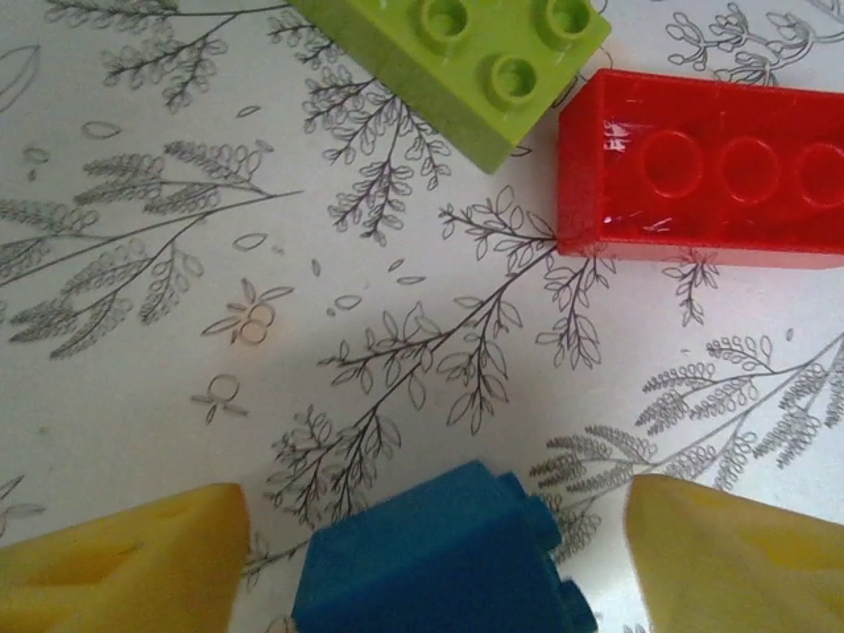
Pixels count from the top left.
A cursor meant for the blue lego at x=422, y=569 was placed on the red brick at x=706, y=164 by mistake. Which direction, as seen in this photo, corrects it: left or right?
left
When the red brick at x=706, y=164 is spotted before the blue lego at x=422, y=569 during a straight side-to-side glance across the photo, toward which side, left or right, is the glance moving?
left
Reading the image from its top edge downward, does the blue lego at x=422, y=569 come before the lime green brick at x=455, y=67?
no
